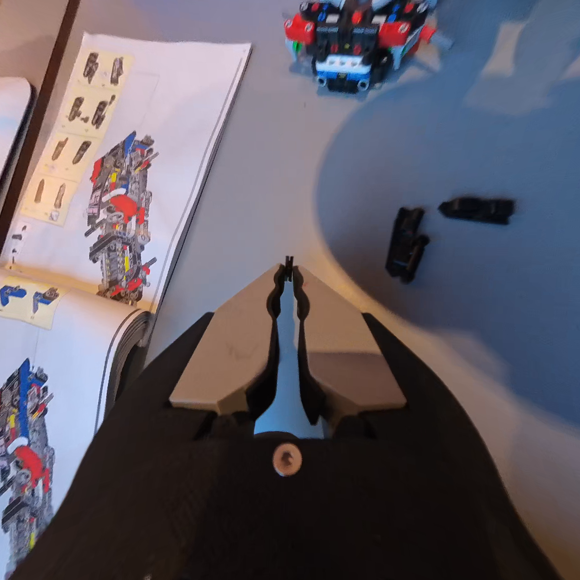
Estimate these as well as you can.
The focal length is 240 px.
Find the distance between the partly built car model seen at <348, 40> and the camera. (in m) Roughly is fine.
about 0.16 m

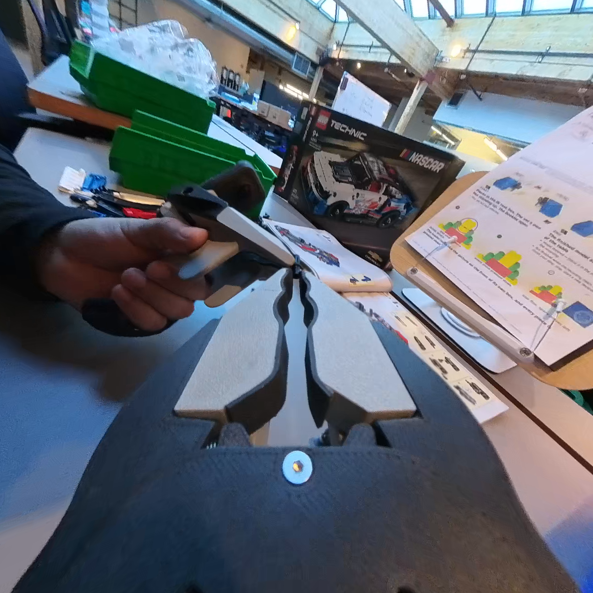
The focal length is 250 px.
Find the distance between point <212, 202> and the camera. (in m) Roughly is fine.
about 0.17 m

